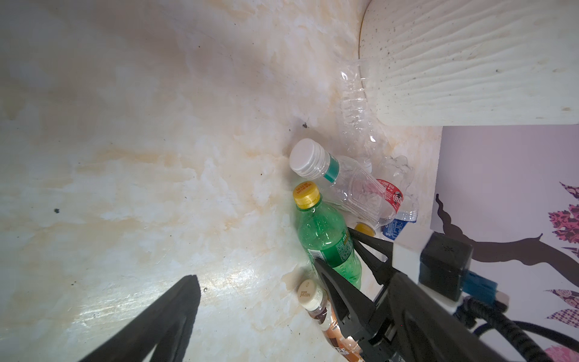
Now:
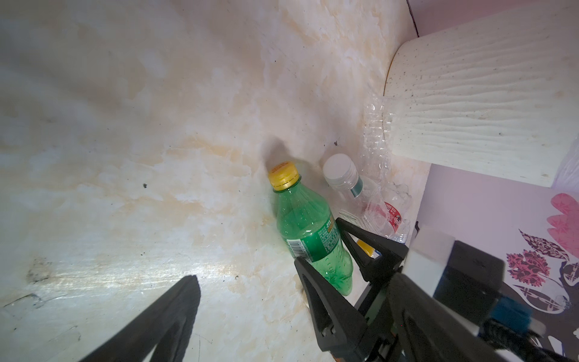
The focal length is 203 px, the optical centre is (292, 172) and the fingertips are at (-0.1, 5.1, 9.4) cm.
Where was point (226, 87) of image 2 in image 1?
[138, 86]
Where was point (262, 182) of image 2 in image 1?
[215, 183]
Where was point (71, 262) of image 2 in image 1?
out of view
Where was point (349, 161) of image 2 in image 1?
[313, 144]
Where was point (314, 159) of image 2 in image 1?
[278, 148]
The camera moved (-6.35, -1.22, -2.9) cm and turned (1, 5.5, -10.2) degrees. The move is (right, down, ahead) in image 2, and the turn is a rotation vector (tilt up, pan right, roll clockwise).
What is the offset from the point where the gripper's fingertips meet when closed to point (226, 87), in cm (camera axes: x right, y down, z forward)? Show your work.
Match in image 1: (138, 86)
Lens distortion: small
Corrected for the turn = (138, 86) rotated by (-1, -5.5, 10.2) degrees = (126, 54)
Parallax in x = 126 − 226 = -100 px
Pixels from centre = 126 − 292 = -166 px
Depth = (focal length × move right − pixels from centre × move ahead) ÷ parallax = (203 × (-6.35) − (-166) × (-2.9)) ÷ (-100) = (-1289.05 − 481.4) ÷ (-100) = -1770.45 ÷ (-100) = 17.7 cm
Right of the camera ≈ -5.9 cm
Down from the camera ≈ -6.9 cm
Offset = (right, down, depth) − fingertips = (-5.9, -6.9, 17.7) − (-0.1, 5.1, 9.4) = (-5.8, -12.0, 8.3) cm
Between the fingers? no
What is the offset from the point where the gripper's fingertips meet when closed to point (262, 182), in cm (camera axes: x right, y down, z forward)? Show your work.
Match in image 1: (215, 183)
Lens distortion: small
Corrected for the turn = (215, 183) rotated by (-1, -5.5, 10.2) degrees = (191, 171)
Parallax in x = 191 − 262 = -71 px
Pixels from centre = 191 − 292 = -101 px
Depth = (focal length × move right − pixels from centre × move ahead) ÷ parallax = (203 × (-6.35) − (-101) × (-2.9)) ÷ (-71) = (-1289.05 − 292.9) ÷ (-71) = -1581.95 ÷ (-71) = 22.3 cm
Right of the camera = (x − centre x) × depth ÷ focal length = (262 − 292) × 22.3 ÷ 203 = -3.3 cm
Down from the camera = (y − centre y) × depth ÷ focal length = (182 − 172) × 22.3 ÷ 203 = 1.1 cm
Offset = (right, down, depth) − fingertips = (-3.3, 1.1, 22.3) − (-0.1, 5.1, 9.4) = (-3.2, -4.0, 12.9) cm
Between the fingers? no
